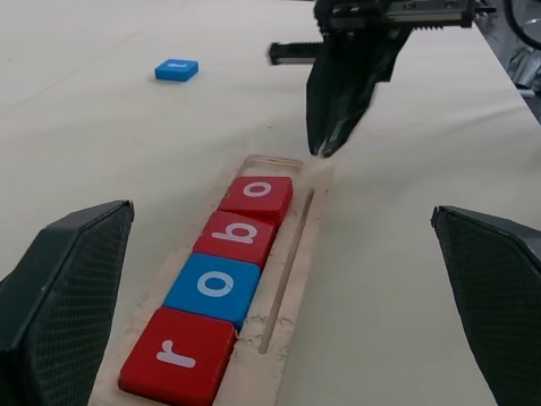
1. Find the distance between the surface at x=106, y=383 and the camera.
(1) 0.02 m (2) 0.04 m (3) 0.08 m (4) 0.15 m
4
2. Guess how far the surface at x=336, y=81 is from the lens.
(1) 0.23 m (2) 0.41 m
1
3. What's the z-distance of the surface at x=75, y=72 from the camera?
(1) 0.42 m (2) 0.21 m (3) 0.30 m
1
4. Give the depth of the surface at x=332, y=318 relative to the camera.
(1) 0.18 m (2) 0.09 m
1
